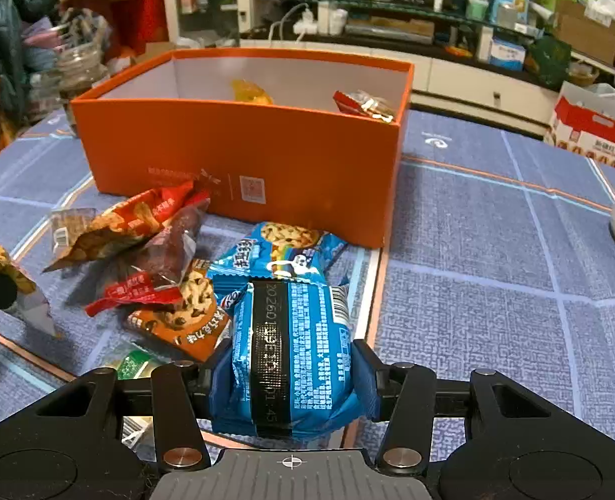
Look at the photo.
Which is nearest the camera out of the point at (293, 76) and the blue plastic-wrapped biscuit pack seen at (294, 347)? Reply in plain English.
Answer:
Closer: the blue plastic-wrapped biscuit pack seen at (294, 347)
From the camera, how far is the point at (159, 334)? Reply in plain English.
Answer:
About 0.191 m from the camera.
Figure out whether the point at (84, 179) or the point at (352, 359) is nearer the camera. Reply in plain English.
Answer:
It looks like the point at (352, 359) is nearer.
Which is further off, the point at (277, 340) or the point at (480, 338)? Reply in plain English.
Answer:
The point at (480, 338), it's more distant.
